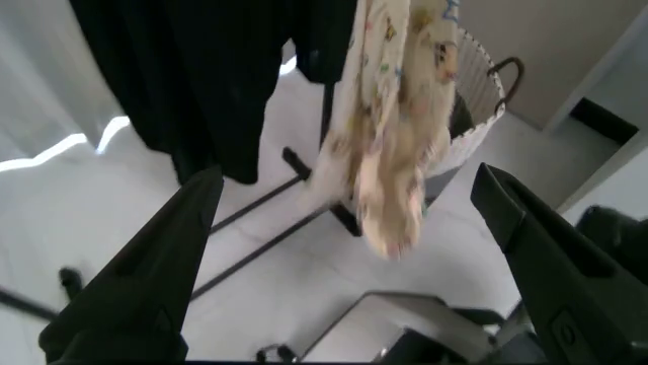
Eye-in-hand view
### hey which is further back, point (276, 335) or point (532, 119)
point (532, 119)

### What's the depth to point (334, 337)? No need to be exact.
roughly 24 inches

### Point (463, 205) is how far from the camera? No need to be exact.
roughly 43 inches

### In this picture, how far from the camera is point (572, 17)? No need to be exact.
roughly 43 inches

### What distance is point (563, 179) from the camera at? No need to be exact.
roughly 47 inches

### How far apart, point to point, are point (532, 119) and point (563, 179)? No need to be exact.
roughly 11 inches

